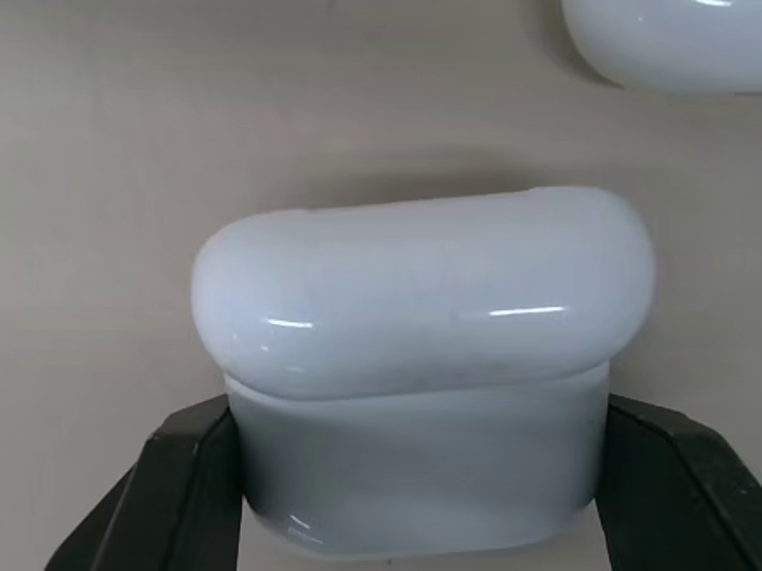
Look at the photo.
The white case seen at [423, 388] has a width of 4.6 centimeters.
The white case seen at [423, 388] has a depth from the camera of 7.9 centimeters.
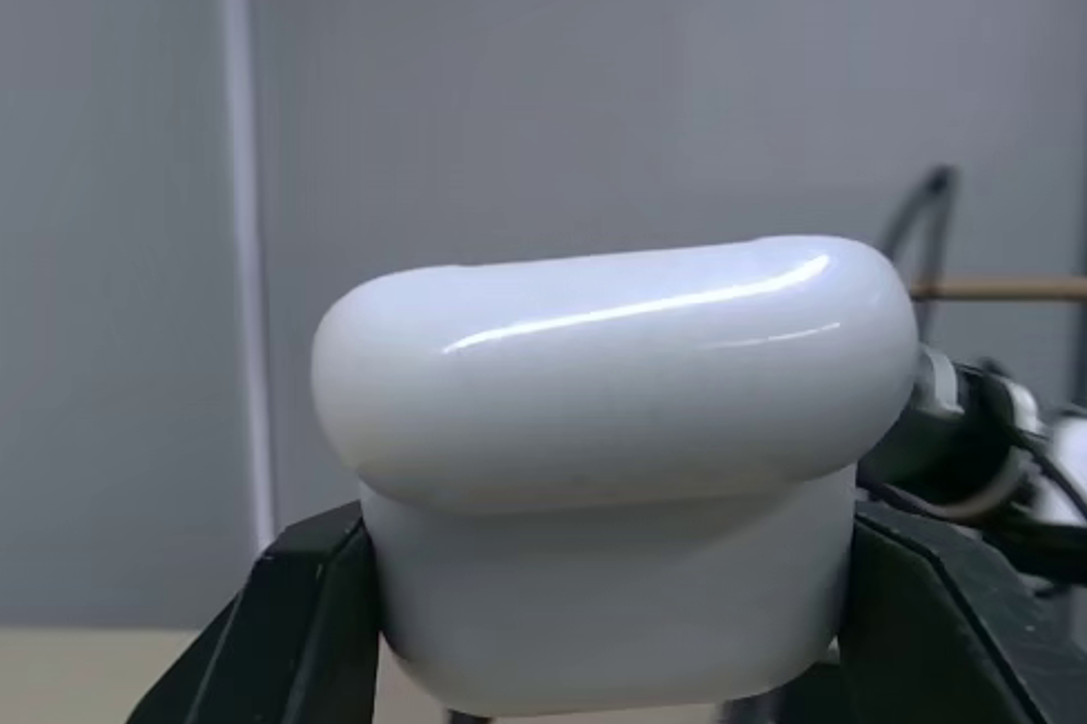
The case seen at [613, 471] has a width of 4.7 centimeters.
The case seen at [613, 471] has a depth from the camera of 7.4 centimeters.
